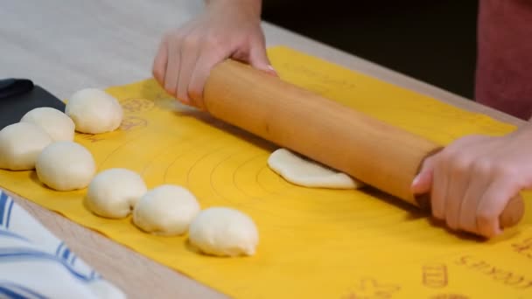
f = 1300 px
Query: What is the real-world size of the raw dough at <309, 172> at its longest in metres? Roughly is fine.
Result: 0.1 m
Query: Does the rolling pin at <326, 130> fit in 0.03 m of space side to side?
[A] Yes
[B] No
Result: [B] No
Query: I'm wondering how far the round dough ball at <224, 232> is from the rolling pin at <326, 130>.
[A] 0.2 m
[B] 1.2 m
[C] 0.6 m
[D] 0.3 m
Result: [A] 0.2 m
